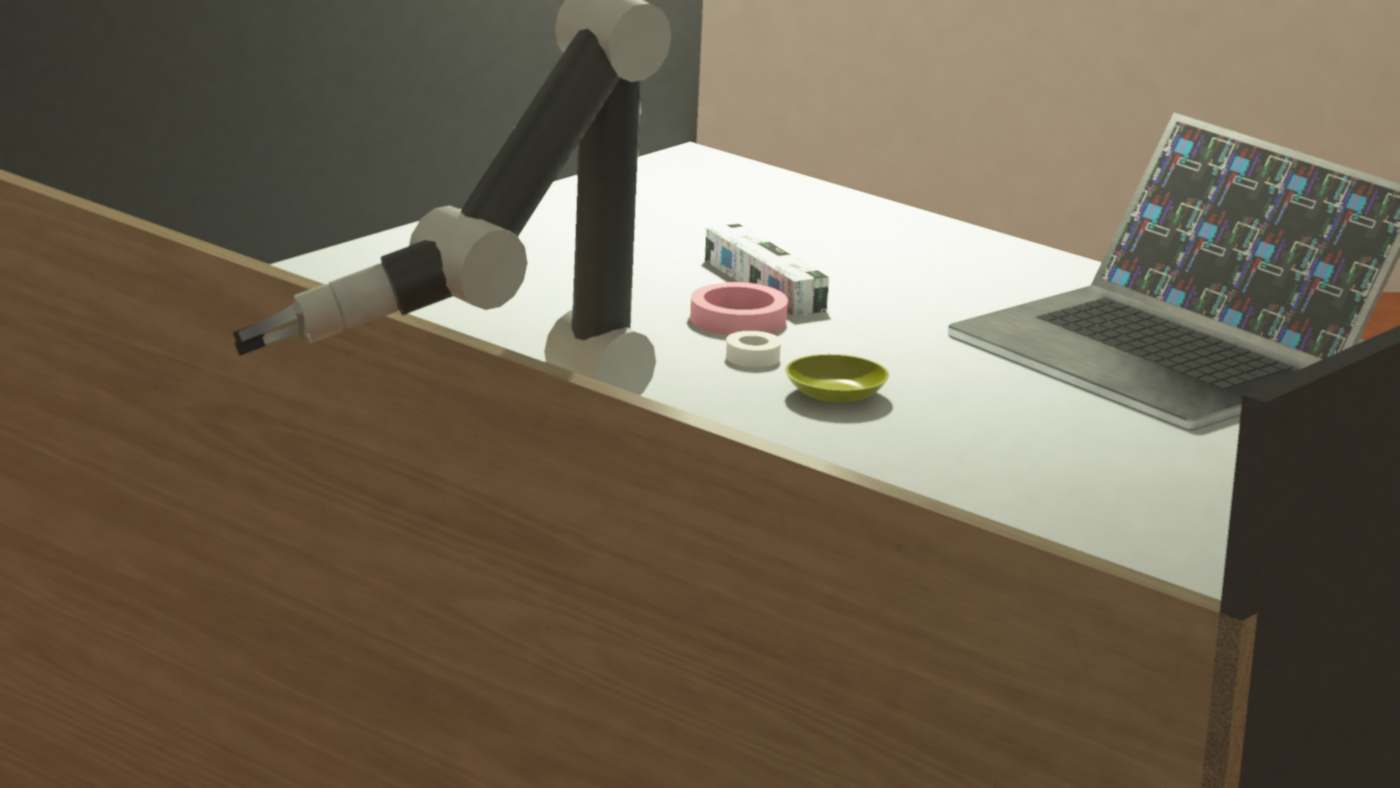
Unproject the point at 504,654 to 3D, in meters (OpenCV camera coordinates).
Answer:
(-0.173, 0.230, 3.153)

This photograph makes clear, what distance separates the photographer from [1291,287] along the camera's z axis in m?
3.763

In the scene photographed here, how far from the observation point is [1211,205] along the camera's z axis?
386.3cm

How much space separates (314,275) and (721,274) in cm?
44.7

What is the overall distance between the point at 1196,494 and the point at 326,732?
853 mm

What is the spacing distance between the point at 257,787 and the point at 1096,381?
0.941 meters

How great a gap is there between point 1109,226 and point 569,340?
343.8 centimetres

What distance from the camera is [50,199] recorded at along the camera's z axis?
3422 millimetres

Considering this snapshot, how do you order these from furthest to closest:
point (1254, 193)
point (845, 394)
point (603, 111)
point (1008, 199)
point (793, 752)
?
point (1008, 199)
point (1254, 193)
point (845, 394)
point (603, 111)
point (793, 752)

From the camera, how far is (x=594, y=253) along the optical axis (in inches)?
128.42

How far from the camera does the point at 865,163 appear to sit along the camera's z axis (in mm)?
6506

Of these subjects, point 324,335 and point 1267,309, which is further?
point 1267,309

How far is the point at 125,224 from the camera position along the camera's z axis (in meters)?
3.357

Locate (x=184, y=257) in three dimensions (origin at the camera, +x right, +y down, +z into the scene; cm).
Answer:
(-47.8, -12.7, 331.1)

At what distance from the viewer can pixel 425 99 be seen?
13.199 ft

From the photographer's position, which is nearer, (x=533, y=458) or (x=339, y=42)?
(x=533, y=458)

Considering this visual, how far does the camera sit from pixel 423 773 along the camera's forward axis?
326.5cm
